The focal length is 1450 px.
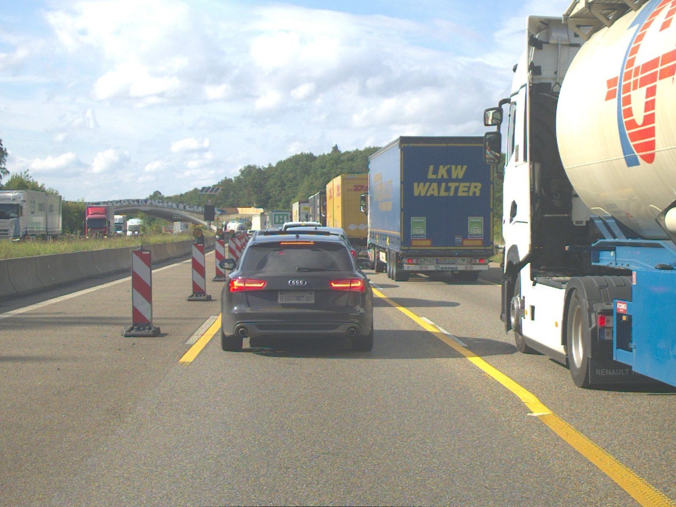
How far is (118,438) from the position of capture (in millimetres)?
10416

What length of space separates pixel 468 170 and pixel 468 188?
1.63 feet

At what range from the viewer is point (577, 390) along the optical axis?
13758 millimetres

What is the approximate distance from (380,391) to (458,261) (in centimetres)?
2625

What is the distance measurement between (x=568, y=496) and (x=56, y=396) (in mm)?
6075

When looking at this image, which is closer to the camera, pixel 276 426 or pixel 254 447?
pixel 254 447

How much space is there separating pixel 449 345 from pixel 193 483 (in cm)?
1018

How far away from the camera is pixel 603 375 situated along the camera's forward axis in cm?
1331

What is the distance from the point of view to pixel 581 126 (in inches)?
553

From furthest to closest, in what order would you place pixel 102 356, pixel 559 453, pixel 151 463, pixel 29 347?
pixel 29 347 > pixel 102 356 > pixel 559 453 > pixel 151 463

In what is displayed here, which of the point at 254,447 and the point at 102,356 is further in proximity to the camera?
the point at 102,356

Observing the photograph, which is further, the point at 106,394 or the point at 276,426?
the point at 106,394

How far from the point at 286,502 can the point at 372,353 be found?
9271 mm

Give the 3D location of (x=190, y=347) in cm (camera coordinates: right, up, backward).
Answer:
(-187, -118, -1830)

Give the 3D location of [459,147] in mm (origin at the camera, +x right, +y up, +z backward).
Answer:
(3307, 2861, -39292)

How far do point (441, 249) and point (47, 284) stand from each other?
10910mm

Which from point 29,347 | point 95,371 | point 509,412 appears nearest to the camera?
point 509,412

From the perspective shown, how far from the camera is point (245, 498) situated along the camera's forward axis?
8283 millimetres

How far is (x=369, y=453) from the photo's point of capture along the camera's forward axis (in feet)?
32.2

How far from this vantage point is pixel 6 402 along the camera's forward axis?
12.5 metres

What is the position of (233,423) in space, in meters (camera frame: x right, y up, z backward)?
(-0.83, -1.33, -11.46)

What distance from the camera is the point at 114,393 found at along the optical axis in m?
13.1

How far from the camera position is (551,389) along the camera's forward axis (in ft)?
45.6
